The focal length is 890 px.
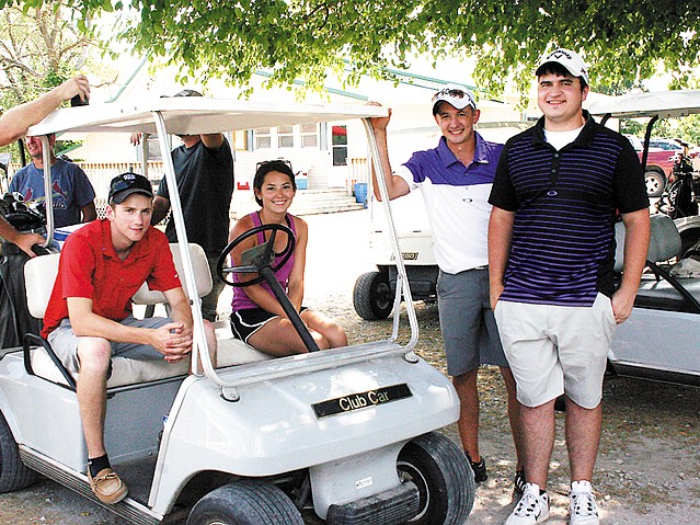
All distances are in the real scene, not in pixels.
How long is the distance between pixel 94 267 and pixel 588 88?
83.5 inches

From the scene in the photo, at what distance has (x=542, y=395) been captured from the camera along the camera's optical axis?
355cm

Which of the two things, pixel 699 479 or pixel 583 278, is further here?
pixel 699 479

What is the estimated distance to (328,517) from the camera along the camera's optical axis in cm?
308

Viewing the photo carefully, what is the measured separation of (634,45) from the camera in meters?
7.89

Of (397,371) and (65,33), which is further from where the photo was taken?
(65,33)

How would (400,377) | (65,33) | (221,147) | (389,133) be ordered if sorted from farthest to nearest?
(65,33) > (389,133) > (221,147) > (400,377)

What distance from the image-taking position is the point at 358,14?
25.8ft

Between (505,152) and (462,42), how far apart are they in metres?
3.96

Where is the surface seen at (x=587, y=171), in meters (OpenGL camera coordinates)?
(0.89, 0.34, -3.34)

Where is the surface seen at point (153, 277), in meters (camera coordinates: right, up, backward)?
(-0.86, -0.07, -3.90)

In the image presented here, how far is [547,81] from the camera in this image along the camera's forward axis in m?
3.38

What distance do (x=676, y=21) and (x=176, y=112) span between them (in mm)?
5246

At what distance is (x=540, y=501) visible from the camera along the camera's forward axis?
3582mm

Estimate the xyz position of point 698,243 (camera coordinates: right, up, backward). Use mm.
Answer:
(2776, 148, -7139)

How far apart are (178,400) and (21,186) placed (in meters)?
3.65

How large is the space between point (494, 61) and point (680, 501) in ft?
19.4

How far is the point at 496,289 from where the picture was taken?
11.8 ft

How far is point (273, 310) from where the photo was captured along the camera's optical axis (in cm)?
390

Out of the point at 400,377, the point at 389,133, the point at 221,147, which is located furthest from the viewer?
the point at 389,133

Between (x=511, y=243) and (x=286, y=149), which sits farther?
(x=286, y=149)

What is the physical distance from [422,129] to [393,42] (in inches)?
50.2

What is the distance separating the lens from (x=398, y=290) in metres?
3.65
